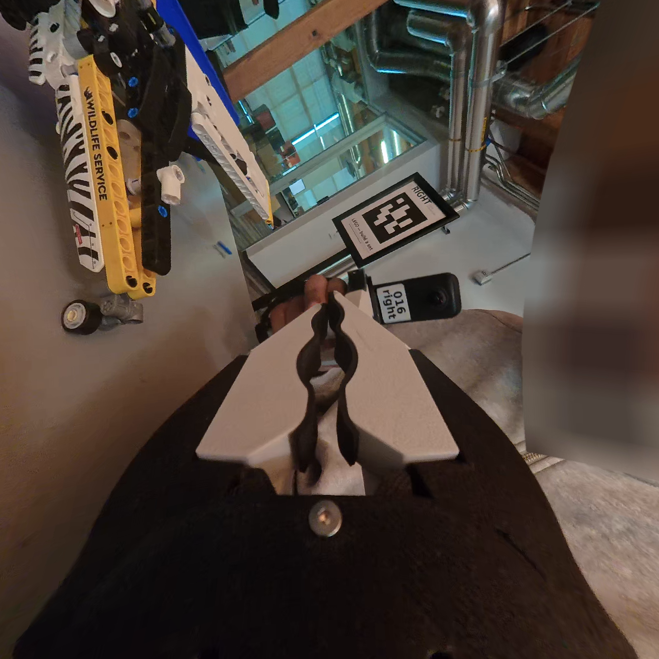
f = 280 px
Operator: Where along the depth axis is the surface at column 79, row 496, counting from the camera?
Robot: 9.3 centimetres.
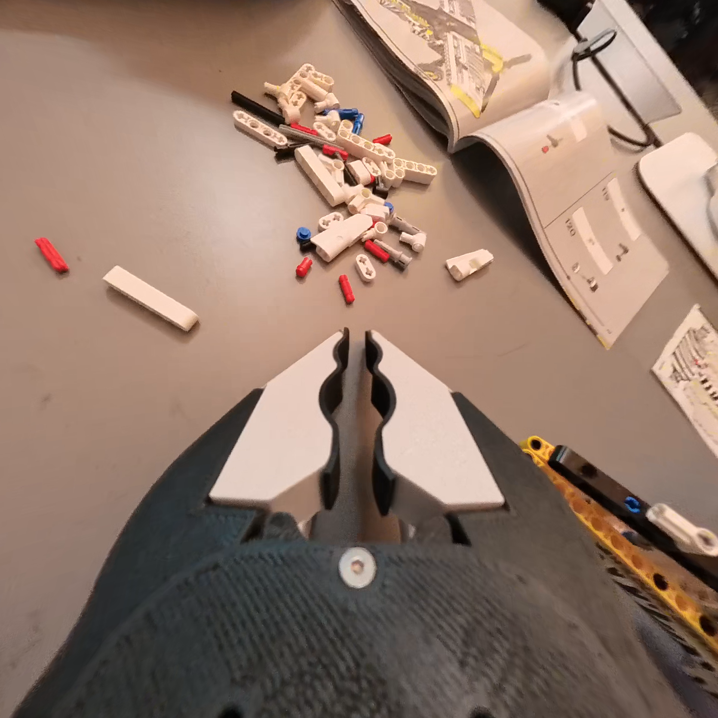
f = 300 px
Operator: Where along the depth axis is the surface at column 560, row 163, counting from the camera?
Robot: 21.4 centimetres.
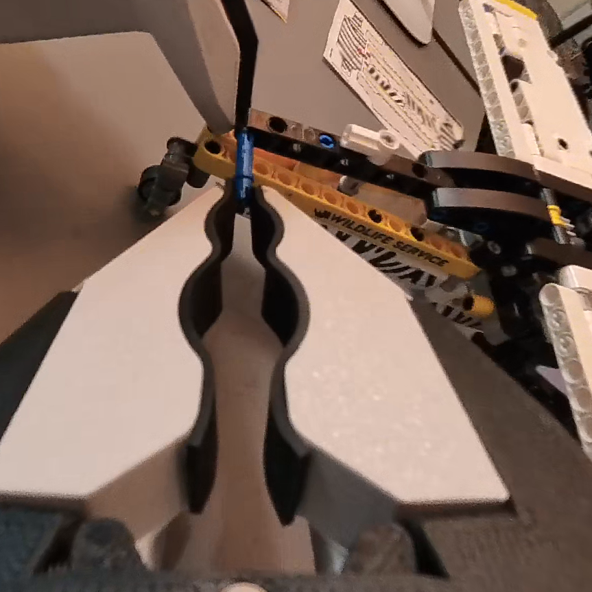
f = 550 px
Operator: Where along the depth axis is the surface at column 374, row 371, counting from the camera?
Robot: 8.3 centimetres.
